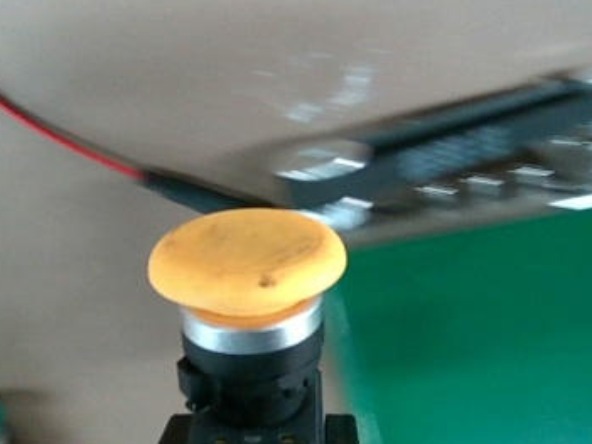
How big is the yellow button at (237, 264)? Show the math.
Real span ≈ 3.9 cm
Edge pixels: (149, 264), (344, 264)
Apparent span = 344 − 149 = 195 px
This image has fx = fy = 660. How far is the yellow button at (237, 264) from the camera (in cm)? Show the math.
Depth = focal length × real span / apparent span = 660 × 3.9 / 195 = 13.2 cm
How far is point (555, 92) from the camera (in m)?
0.217
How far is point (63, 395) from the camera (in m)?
0.311
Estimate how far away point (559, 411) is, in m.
0.221
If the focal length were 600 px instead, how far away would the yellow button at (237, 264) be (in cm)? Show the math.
Depth = focal length × real span / apparent span = 600 × 3.9 / 195 = 12.0 cm
